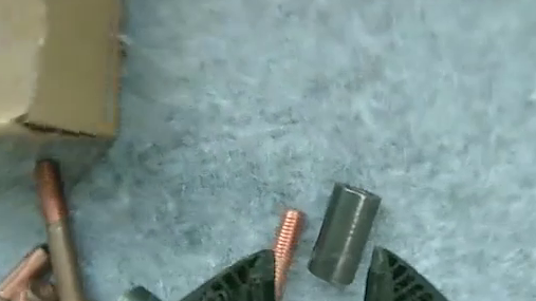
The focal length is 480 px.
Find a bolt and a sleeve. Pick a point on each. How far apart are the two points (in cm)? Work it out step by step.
Bolt: at (287, 238), depth ~ 18.1 cm
Sleeve: at (344, 219), depth ~ 16.6 cm
Offset across the image ~ 2.2 cm
Depth offset = 18.1 - 16.6 = 1.5 cm
Total distance = sqrt(offset across the image**2 + depth offset**2) = sqrt(2.2**2 + 1.5**2) = 2.7 cm
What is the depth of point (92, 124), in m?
0.19
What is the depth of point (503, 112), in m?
0.17
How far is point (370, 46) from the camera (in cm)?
18.3
